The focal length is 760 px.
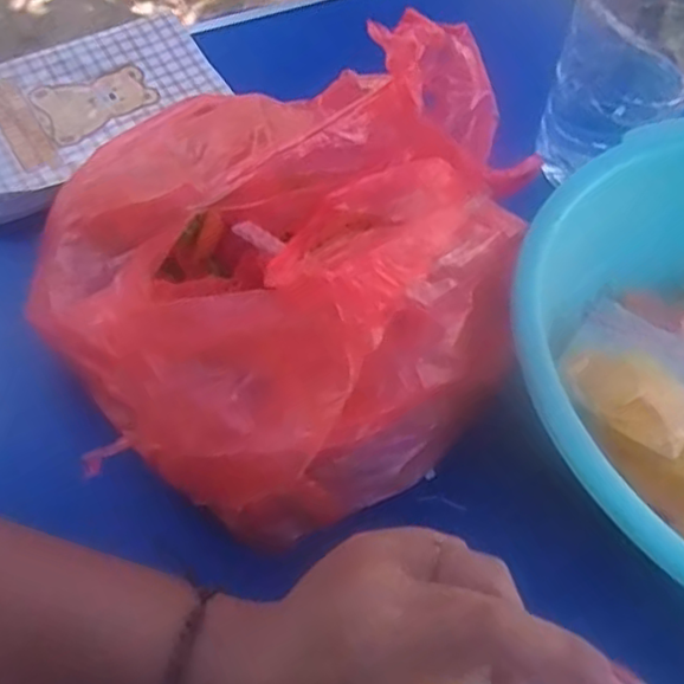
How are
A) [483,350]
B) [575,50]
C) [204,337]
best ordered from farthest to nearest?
[575,50]
[483,350]
[204,337]

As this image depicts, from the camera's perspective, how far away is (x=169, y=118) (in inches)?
18.93

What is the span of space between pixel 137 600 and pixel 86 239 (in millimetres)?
193

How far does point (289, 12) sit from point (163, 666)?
536mm

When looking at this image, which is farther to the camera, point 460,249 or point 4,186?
point 4,186

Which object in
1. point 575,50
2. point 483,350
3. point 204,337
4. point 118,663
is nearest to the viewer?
point 118,663

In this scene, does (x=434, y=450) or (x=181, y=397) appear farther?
(x=434, y=450)

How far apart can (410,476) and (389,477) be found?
0.037 feet

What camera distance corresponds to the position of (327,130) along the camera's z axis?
15.64 inches

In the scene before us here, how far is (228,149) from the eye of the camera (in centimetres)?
43.3

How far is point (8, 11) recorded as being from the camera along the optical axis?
1.69m

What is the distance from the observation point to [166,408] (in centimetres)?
33.7

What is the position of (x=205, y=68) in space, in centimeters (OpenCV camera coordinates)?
(-10.9, -21.9, 58.0)

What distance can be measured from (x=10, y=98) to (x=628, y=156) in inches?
16.82

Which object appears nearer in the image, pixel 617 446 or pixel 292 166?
pixel 617 446

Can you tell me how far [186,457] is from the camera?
1.120 ft

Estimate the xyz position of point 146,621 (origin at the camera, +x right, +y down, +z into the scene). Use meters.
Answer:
(-0.077, 0.108, 0.302)

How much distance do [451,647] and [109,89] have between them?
1.545ft

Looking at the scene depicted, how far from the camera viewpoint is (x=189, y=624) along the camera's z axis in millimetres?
300

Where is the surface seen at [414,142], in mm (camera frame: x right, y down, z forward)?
(40, -110, 408)

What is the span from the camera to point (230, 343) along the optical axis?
335 millimetres

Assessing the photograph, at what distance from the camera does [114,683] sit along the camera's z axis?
0.974ft

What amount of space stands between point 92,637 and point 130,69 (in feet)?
1.39
